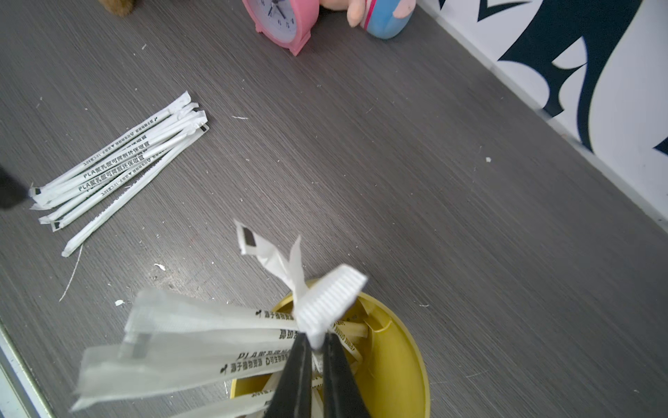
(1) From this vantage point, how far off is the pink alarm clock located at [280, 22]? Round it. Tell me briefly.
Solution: About 0.32 meters from the camera.
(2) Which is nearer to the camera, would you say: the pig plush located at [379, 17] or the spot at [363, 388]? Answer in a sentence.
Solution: It looks like the spot at [363, 388] is nearer.
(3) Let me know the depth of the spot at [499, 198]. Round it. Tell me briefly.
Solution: About 0.32 meters from the camera.
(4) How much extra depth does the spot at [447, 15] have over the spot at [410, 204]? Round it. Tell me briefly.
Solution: Around 0.06 meters deeper.
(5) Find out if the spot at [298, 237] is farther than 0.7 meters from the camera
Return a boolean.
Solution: False
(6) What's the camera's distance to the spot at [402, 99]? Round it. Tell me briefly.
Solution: Maybe 0.34 meters.
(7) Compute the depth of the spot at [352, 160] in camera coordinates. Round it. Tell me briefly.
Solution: Around 0.32 meters.
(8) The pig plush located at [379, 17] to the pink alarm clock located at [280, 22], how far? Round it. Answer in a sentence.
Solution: I get 0.13 meters.
